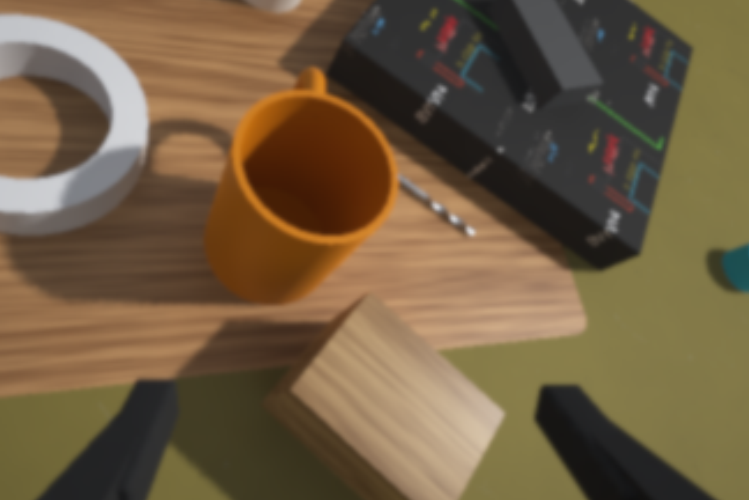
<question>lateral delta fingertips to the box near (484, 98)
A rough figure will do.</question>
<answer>right by 104 mm</answer>
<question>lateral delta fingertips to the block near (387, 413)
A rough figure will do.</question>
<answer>right by 25 mm</answer>
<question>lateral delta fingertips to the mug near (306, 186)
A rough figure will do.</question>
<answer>left by 8 mm</answer>
